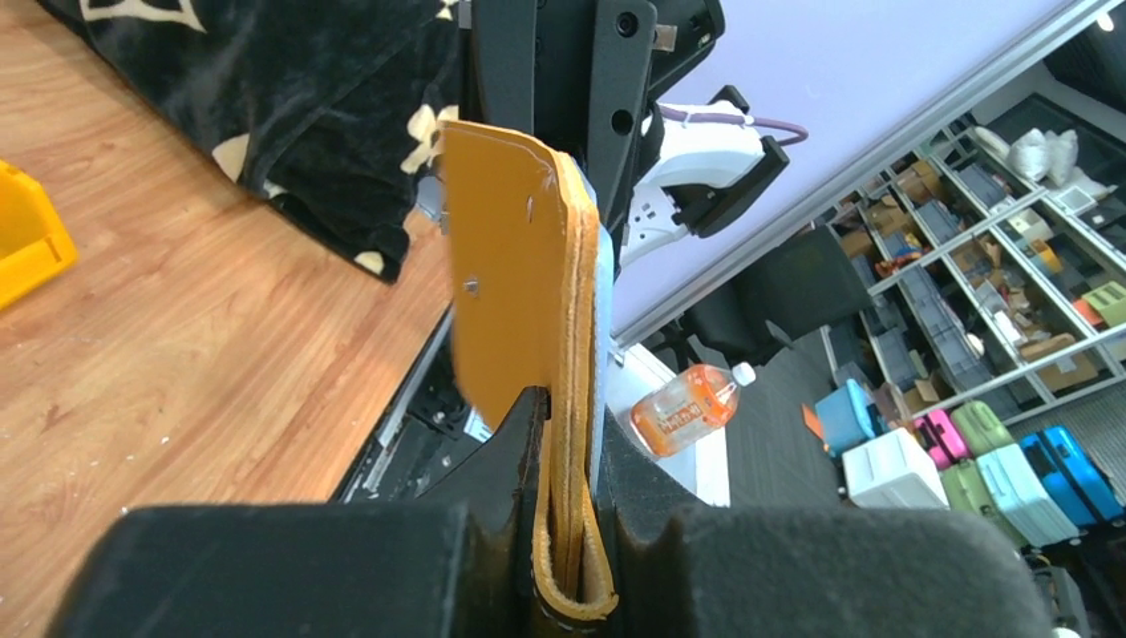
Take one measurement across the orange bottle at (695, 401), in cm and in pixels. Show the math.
Physical size ≈ 9.3 cm
Opposite edges: (679, 376), (714, 429)
Size in the image = √((714 - 679)² + (429 - 376)²) = 64 px
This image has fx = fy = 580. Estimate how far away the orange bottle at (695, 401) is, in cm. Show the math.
Distance from the camera = focal length · physical size / size in the image = 580 · 9.3 / 64 = 84.3 cm
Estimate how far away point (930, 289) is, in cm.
450.0
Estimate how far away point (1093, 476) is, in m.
2.889
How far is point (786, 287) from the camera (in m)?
2.609
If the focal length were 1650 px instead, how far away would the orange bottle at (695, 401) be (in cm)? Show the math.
Distance from the camera = focal length · physical size / size in the image = 1650 · 9.3 / 64 = 239.8 cm
